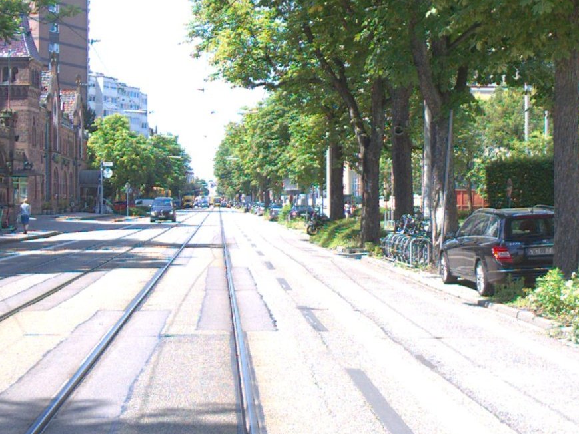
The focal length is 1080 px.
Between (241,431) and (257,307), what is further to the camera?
(257,307)

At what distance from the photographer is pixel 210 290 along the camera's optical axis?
60.2 ft

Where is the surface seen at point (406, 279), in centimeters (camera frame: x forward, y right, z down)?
(2222, 240, 121)

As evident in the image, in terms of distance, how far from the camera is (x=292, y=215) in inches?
2639

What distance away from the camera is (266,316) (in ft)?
46.2

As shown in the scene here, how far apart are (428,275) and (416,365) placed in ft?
41.8

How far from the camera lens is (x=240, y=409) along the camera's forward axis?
7.93m

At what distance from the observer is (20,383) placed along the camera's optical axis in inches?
347

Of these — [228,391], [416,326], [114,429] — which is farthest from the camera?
[416,326]

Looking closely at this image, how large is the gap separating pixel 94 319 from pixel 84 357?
11.3 feet

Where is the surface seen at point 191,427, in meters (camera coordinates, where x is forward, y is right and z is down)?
(7.22, -0.66, 1.34)

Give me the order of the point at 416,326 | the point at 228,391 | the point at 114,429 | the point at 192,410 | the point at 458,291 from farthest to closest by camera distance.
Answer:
the point at 458,291
the point at 416,326
the point at 228,391
the point at 192,410
the point at 114,429

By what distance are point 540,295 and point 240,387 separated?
6755 mm

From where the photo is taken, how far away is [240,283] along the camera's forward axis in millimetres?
20088

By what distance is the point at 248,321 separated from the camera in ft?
44.6

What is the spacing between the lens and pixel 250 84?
44171 millimetres

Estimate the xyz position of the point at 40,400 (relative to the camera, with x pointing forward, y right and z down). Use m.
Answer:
(8.14, -1.89, 1.33)

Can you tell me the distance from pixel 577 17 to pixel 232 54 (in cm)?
2374

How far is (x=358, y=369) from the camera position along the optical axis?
996cm

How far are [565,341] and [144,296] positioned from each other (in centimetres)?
739

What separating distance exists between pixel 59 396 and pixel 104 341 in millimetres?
3315

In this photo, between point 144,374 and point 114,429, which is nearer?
point 114,429
